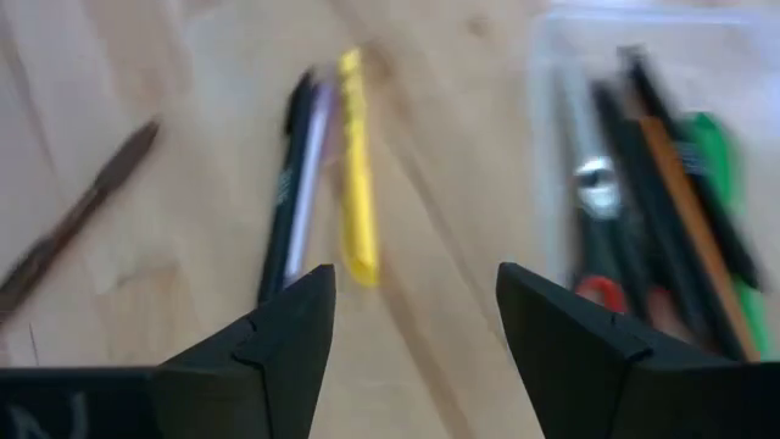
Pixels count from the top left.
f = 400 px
Suppose the wrist-camera picture is spun 180 degrees. Of the pens at x=311, y=168 or the red-handled scissors at x=599, y=290, which ends up closer to the image's top?
the red-handled scissors
Scanning the photo from its right edge to its left, does the centre come after or before the box at x=659, y=171?
after
Asked to hand over the left-hand one of the two as seen in the picture, which would you give, the pens at x=311, y=168 or the red-handled scissors at x=599, y=290?
the pens
Would a rule saying the gripper must be to the left of the red-handled scissors at x=599, y=290, in the camera's view, be satisfied?
yes
